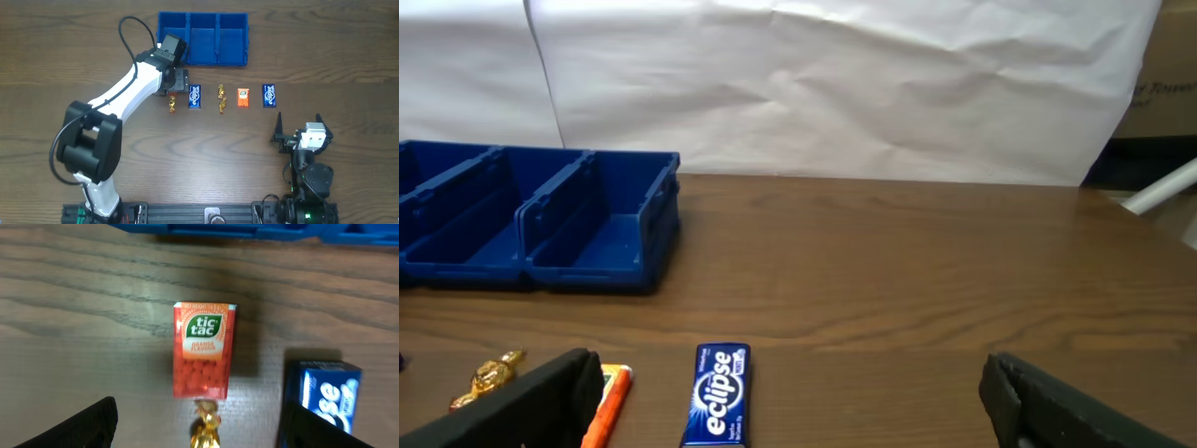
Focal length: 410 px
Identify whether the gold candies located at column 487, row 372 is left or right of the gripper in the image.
Left.
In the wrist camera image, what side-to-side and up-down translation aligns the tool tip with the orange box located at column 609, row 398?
1.6 inches to the left, 0.1 inches down.
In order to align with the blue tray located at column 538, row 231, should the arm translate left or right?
Left.
